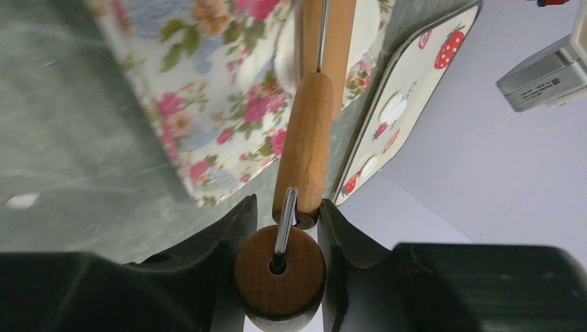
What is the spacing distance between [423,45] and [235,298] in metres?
0.423

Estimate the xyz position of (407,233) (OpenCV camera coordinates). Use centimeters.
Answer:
(26.2, 16.6, 72.4)

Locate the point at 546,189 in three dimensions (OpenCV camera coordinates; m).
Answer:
(0.472, 0.047, 0.566)

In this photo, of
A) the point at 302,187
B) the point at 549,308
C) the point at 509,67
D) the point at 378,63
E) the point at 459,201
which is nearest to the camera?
the point at 549,308

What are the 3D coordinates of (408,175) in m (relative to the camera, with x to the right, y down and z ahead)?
(0.286, 0.028, 0.780)

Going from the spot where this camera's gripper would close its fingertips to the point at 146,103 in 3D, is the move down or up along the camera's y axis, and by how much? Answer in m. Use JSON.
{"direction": "up", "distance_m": 0.046}

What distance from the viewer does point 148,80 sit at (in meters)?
0.142

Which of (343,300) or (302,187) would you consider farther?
(302,187)

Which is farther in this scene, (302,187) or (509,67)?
(509,67)

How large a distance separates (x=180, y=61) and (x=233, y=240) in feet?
0.324

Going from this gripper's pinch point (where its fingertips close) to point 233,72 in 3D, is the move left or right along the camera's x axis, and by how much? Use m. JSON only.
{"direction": "left", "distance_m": 0.034}

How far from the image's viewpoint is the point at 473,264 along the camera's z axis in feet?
0.108

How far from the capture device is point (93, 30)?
0.116 meters

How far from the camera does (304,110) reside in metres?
0.156

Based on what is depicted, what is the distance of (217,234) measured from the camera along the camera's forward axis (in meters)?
0.093

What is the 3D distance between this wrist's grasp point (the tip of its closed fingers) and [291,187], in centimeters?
3.1

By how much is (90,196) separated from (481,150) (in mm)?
674

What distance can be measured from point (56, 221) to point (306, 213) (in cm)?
13.5

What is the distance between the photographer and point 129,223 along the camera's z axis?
0.654 feet

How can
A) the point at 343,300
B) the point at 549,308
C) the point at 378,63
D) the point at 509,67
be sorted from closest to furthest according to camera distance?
the point at 549,308, the point at 343,300, the point at 378,63, the point at 509,67

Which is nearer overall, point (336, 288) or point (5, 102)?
point (336, 288)

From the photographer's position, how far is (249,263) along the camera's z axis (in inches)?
3.87

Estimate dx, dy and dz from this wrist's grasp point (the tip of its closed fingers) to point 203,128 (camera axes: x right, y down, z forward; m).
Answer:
(-0.056, -0.042, 0.043)

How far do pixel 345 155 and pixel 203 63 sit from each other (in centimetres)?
34.0

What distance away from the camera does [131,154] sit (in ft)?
0.545

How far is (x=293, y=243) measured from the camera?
0.335ft

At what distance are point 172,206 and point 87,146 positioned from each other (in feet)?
0.292
